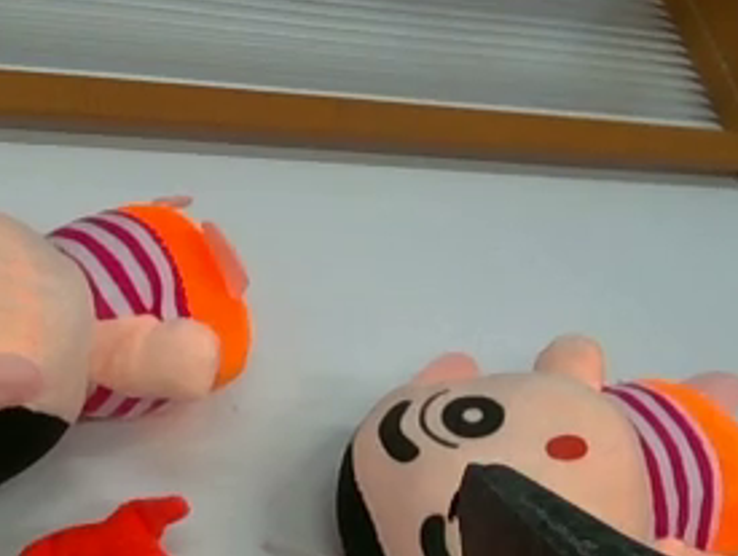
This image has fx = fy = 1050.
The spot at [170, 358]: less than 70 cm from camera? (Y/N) Y
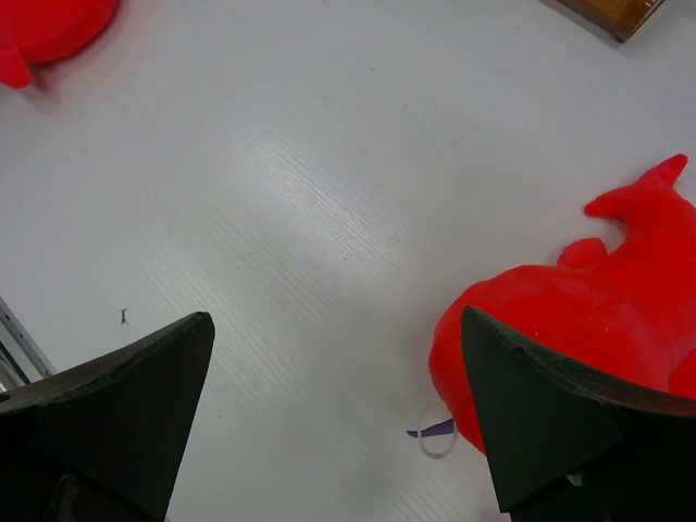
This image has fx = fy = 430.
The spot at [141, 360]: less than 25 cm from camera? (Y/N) Y
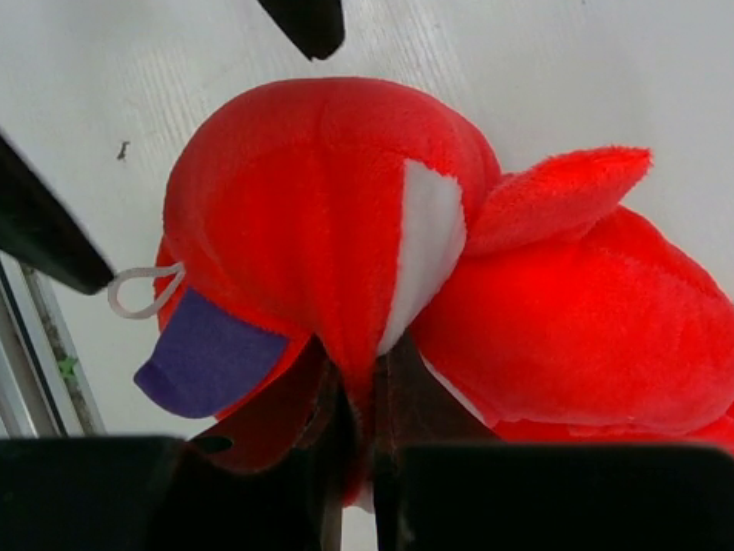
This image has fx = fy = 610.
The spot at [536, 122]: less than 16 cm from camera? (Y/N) N
